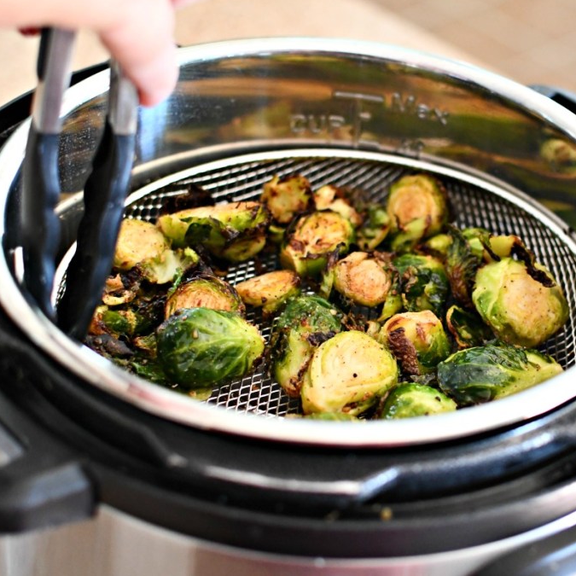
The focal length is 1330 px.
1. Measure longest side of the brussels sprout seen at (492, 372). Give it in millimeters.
44
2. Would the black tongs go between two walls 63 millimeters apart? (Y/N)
Y
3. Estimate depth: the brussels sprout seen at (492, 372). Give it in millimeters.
482
